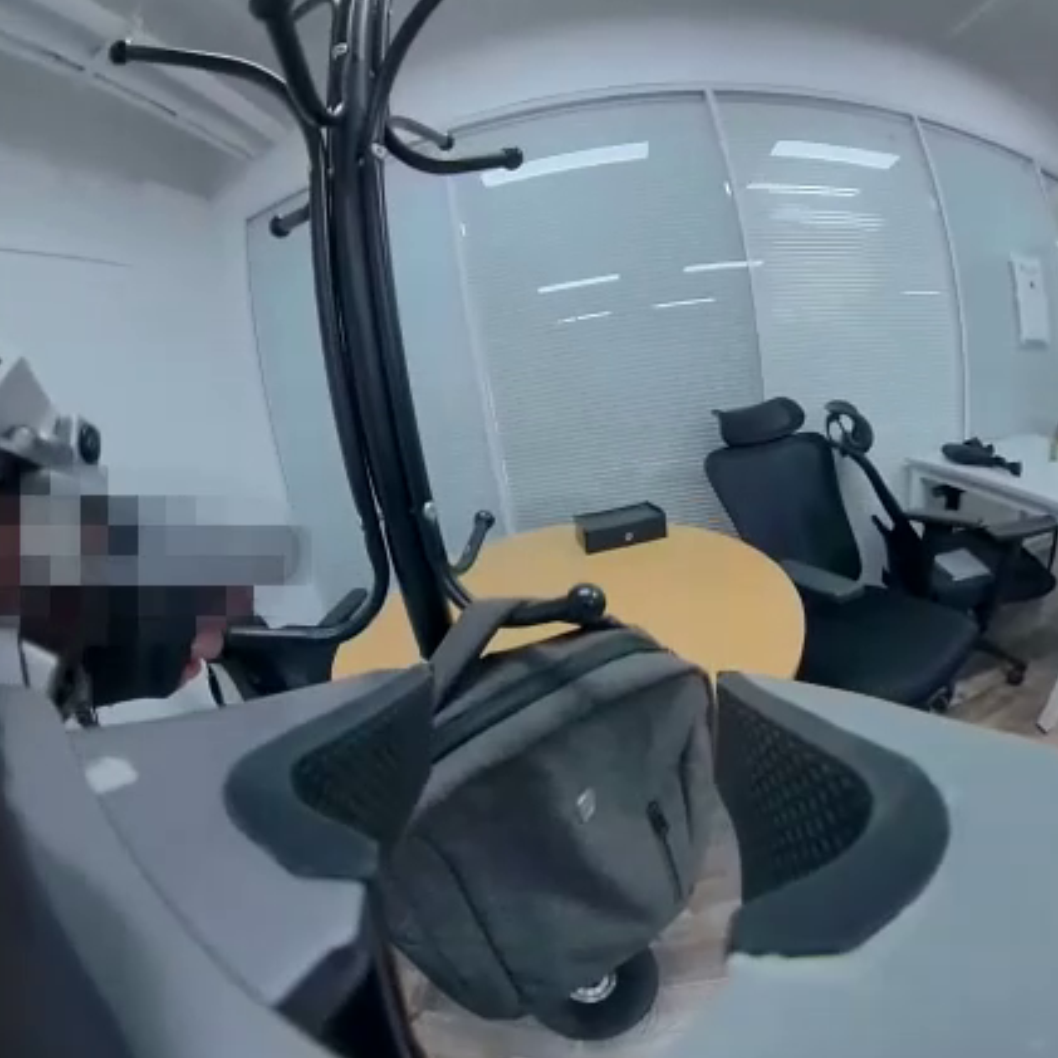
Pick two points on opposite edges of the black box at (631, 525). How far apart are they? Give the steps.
Physical size ~ 25.7 cm
Edges: (576, 536), (667, 519)
Size in pixels = sqrt((667 - 576)**2 + (536 - 519)**2) = 93 px
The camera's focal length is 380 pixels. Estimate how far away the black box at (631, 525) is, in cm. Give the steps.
Depth = focal length * physical size / size in pixels = 380 * 25.7 / 93 = 105.0 cm
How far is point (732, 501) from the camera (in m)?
1.09
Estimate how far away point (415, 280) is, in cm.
126.7
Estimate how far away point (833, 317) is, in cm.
120.0
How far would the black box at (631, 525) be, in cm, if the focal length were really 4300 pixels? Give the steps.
Depth = focal length * physical size / size in pixels = 4300 * 25.7 / 93 = 1188.3 cm
